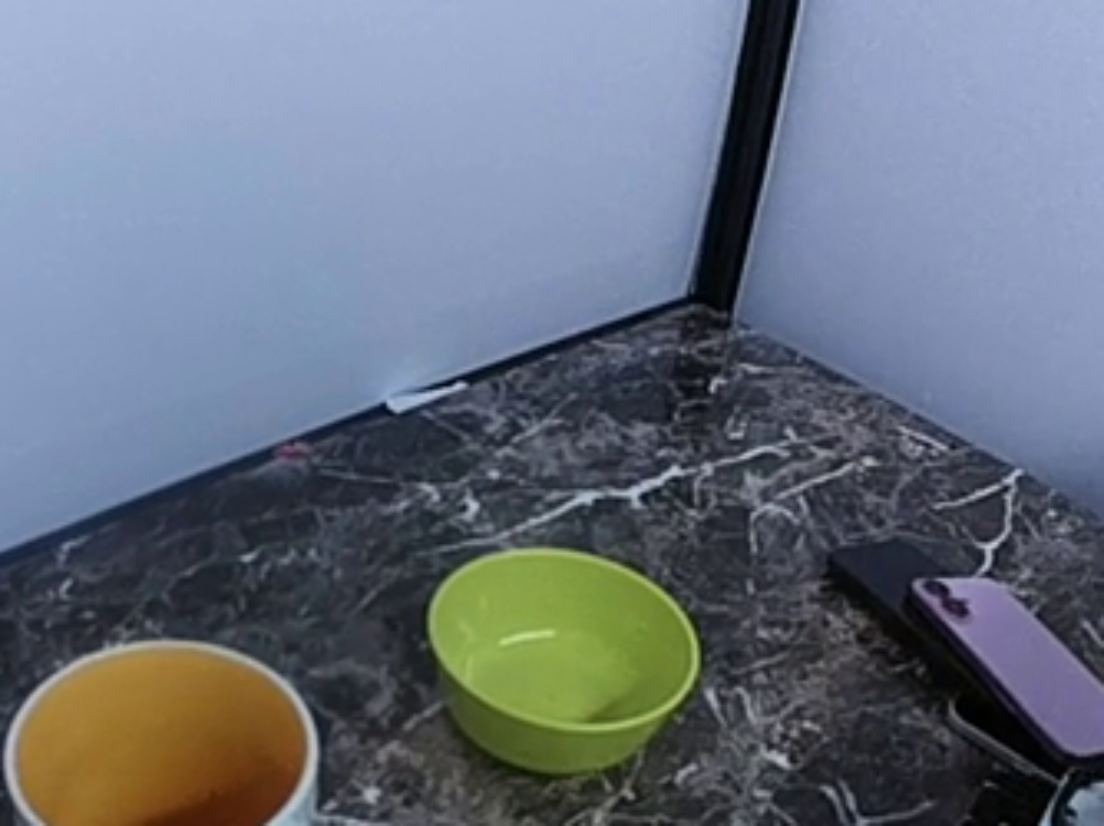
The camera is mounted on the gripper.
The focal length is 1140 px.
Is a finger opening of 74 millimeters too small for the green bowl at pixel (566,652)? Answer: Yes
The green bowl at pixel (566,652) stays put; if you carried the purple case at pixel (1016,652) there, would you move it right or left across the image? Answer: Left
